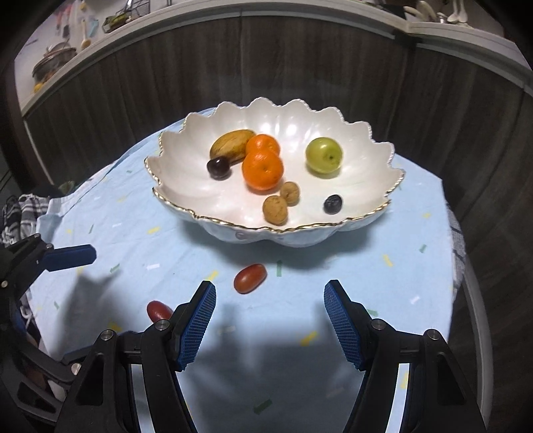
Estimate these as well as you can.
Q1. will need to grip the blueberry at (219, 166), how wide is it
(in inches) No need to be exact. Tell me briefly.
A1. About 1 inch, judging by the image.

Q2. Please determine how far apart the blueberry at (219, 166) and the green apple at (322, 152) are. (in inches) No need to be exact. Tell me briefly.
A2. Just about 5 inches.

